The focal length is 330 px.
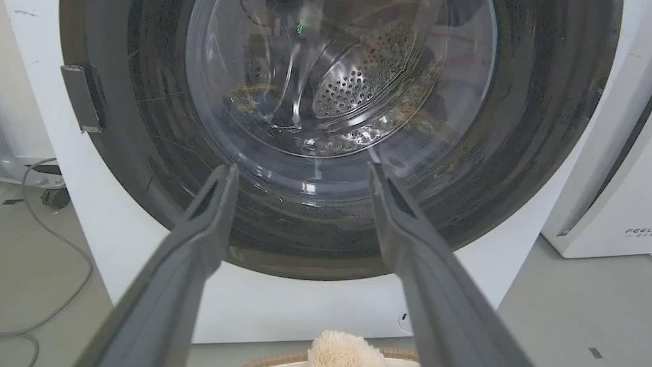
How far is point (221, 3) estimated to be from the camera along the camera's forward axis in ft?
0.955

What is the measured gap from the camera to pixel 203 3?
11.15 inches

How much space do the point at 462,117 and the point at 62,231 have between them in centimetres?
91.5

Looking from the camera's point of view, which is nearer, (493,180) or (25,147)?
(493,180)

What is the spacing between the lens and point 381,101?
39.0 centimetres

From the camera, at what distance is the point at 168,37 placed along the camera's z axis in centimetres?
28.2

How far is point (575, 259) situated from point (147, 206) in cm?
93.0

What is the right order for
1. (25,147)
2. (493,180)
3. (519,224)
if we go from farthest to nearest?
(25,147) → (519,224) → (493,180)

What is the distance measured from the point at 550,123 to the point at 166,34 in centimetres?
37.9

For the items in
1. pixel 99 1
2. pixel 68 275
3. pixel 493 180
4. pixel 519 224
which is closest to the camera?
pixel 99 1

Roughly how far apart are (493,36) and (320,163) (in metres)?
0.231

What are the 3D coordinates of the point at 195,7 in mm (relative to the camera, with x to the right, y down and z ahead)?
(-121, -161, 282)

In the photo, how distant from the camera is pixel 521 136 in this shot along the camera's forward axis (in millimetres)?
341

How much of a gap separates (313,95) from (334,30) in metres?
0.075

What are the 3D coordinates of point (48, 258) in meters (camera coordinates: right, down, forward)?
(-0.624, 0.170, 0.703)

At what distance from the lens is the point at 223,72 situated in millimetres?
333

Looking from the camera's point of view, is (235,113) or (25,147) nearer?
(235,113)

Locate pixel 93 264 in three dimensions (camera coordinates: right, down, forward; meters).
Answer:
(-0.510, 0.180, 0.699)

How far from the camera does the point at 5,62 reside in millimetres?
721

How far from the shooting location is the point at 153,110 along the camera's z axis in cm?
30.2

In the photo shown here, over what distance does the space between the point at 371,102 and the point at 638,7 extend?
0.910 ft

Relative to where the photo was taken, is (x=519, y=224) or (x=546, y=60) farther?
(x=519, y=224)

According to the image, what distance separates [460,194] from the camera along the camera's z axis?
0.383 meters
